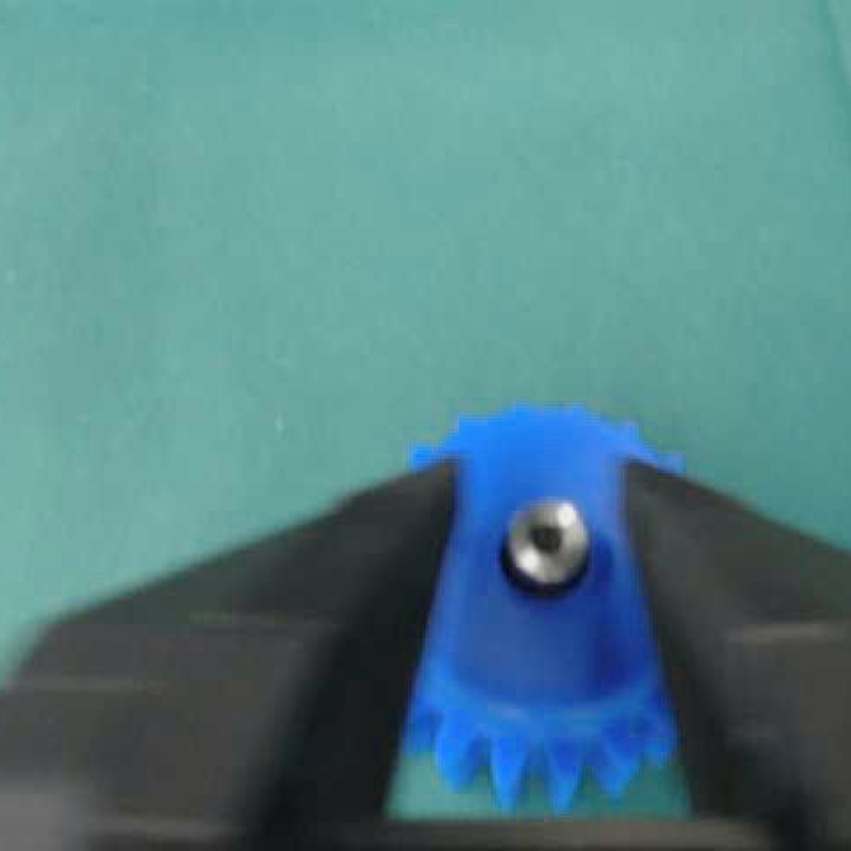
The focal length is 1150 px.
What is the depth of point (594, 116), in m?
0.26
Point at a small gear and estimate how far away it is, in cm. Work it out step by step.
Pixel: (538, 681)
Edge pixels: (539, 771), (548, 408)
Size in the image = sqrt((548 - 539)^2 + (771 - 408)^2) = 363 px
True size: about 5.7 cm
Depth = focal length * true size / size in the image = 1150 * 5.7 / 363 = 18.1 cm
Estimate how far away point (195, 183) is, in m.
0.25
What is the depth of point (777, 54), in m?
0.27
